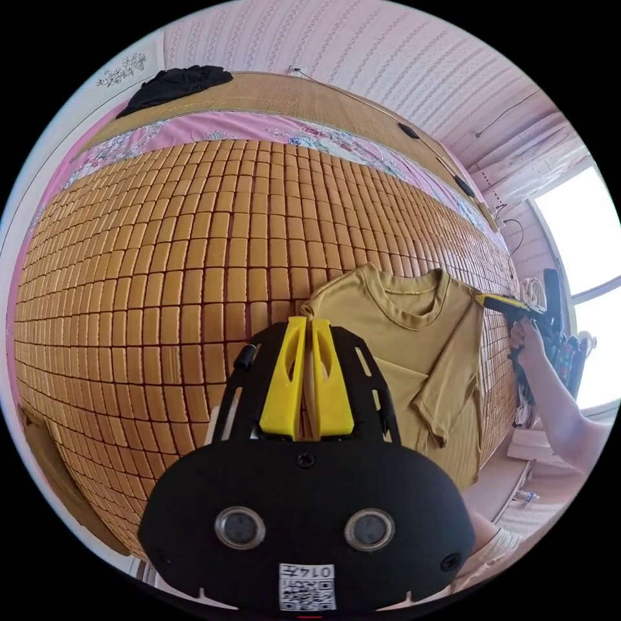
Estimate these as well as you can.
Please compare the surface at 428,310 and the surface at 173,257 and say which is nearer to the camera. -> the surface at 173,257
Depth check: which is nearer the camera, the surface at 158,237 or the surface at 315,196? -> the surface at 158,237
I want to know how far the surface at 244,279 is from the camera. -> about 18.1 centimeters
So how far is the surface at 158,237 from the surface at 173,257? -> about 4.1 centimeters
Is the surface at 413,341 out past 10 centimeters from the camera? (yes/no) -> yes
Give me the depth of the surface at 359,418. -> about 6.2 centimeters
